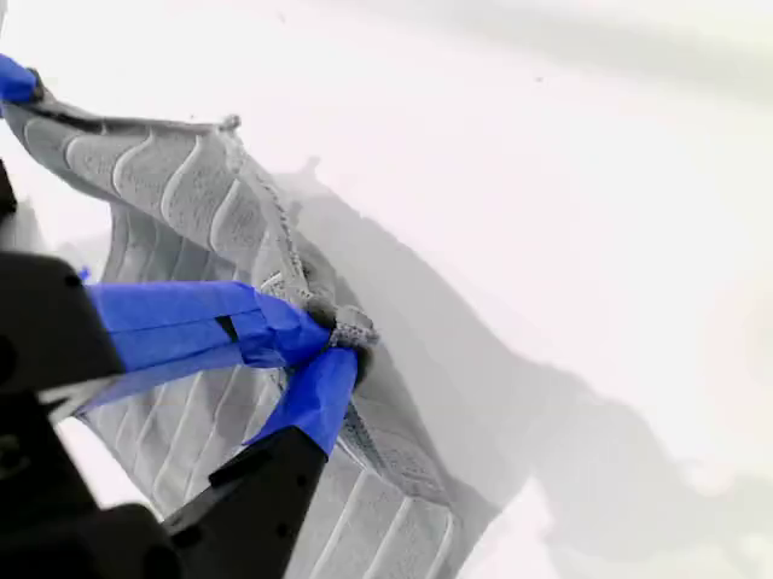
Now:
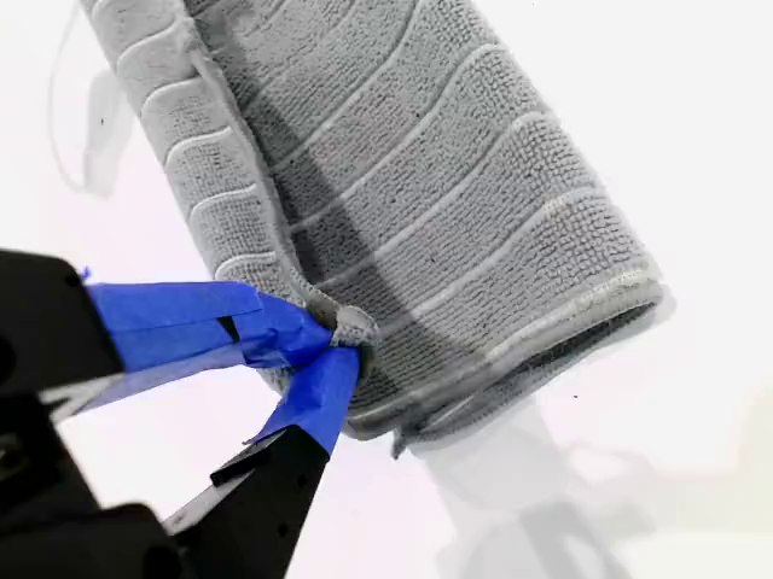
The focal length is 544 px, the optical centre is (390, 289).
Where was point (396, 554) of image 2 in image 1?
out of view
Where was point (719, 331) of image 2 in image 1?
out of view
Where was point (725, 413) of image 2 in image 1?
out of view
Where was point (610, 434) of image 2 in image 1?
out of view
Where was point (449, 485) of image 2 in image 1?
out of view
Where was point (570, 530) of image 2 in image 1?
out of view
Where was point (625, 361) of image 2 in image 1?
out of view
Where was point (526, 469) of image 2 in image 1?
out of view
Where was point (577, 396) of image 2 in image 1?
out of view
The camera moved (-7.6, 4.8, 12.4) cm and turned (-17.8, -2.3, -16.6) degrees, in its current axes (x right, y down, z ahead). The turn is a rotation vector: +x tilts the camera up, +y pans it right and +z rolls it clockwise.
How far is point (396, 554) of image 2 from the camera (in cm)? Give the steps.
Match in image 1: out of view, so can't triangulate
Depth ≈ 22.0 cm
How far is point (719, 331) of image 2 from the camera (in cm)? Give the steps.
Match in image 1: out of view, so can't triangulate
Depth ≈ 14.4 cm
